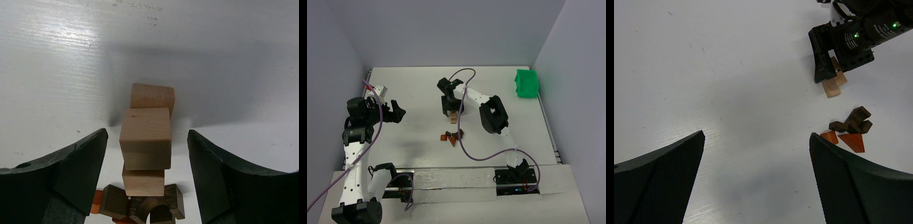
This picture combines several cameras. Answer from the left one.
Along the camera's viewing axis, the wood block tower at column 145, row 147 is 11 centimetres out.
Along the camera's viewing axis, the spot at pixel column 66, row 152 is 9 centimetres out.
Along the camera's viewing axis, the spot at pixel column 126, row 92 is 13 centimetres out.
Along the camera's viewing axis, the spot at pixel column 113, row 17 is 10 centimetres out.
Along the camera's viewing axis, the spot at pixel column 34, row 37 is 11 centimetres out.
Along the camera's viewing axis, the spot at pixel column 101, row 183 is 22 centimetres out.
